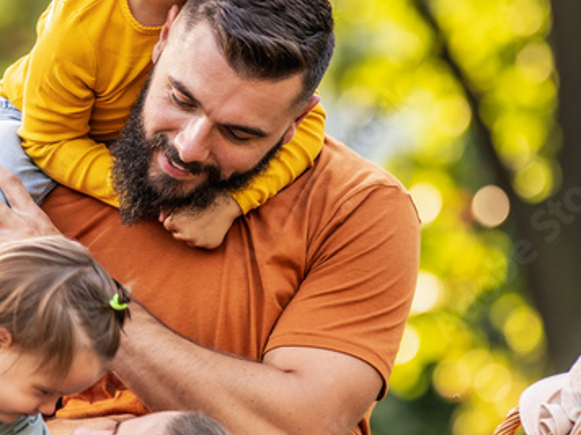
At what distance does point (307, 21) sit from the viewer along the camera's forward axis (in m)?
3.32

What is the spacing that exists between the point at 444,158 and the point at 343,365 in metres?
8.23

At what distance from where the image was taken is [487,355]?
11697 millimetres

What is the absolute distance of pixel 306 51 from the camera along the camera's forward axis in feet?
10.8

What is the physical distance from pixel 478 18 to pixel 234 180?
8571 millimetres

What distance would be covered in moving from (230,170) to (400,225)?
0.49m

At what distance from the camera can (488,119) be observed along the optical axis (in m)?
9.99

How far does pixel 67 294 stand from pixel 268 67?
0.81 m

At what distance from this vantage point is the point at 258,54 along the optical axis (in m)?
3.20

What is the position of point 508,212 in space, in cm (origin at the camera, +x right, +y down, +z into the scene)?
(141, -3, 952)

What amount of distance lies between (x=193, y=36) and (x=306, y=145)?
0.46m

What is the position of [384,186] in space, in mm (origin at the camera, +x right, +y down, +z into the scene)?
(232, -78, 3623)

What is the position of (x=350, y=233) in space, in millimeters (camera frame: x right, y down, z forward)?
(144, 40, 3536)

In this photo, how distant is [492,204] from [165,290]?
6585 mm

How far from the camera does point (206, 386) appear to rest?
3.21m

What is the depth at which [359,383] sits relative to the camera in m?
3.34

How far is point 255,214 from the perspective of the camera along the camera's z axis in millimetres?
3533

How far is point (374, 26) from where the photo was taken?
1127 centimetres
